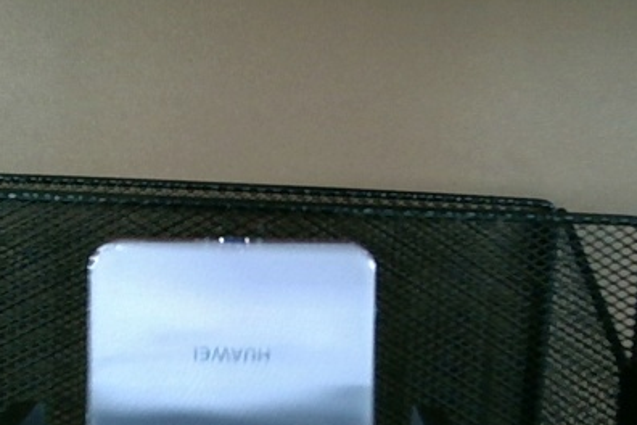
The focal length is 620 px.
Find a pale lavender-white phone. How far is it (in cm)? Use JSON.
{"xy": [232, 404], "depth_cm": 15.3}
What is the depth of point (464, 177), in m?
0.25
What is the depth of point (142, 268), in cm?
15.3
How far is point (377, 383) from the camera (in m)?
0.25
